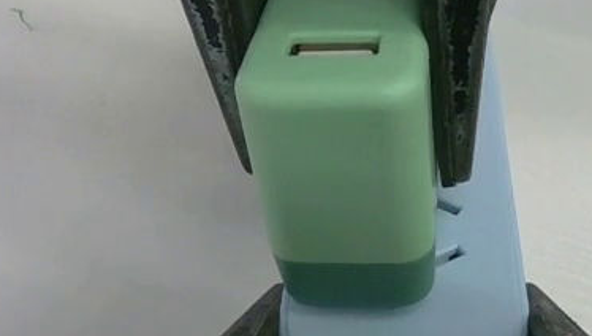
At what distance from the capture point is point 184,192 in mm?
248

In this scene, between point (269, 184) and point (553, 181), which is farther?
point (553, 181)

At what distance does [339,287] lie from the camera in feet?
0.36

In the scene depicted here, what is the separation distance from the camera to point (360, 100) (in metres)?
0.09

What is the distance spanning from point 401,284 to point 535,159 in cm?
16.1

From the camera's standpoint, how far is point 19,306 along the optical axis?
0.22m

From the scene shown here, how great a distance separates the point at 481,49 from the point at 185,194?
0.547 feet

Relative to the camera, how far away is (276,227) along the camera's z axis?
0.335ft

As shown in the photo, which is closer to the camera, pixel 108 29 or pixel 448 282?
pixel 448 282

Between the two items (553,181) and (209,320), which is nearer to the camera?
(209,320)

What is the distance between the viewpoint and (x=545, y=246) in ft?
0.74

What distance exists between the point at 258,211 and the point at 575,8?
0.579 feet

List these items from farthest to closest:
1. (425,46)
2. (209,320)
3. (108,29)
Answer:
(108,29), (209,320), (425,46)

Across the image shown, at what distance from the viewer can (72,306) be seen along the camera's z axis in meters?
0.22

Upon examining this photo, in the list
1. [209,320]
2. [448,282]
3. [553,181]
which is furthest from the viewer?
[553,181]

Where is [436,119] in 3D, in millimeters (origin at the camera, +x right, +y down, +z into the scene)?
(22, -7, 104)

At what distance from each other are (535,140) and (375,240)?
0.17m

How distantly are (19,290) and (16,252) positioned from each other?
1.4 centimetres

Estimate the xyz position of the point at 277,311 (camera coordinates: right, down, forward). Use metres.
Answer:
(-0.003, 0.026, 0.124)

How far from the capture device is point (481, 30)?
0.09m

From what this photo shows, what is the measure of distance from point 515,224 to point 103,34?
22.2 cm

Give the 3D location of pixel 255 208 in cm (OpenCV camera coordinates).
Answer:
(-1.3, 1.4, 24.1)

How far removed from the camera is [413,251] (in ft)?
0.34
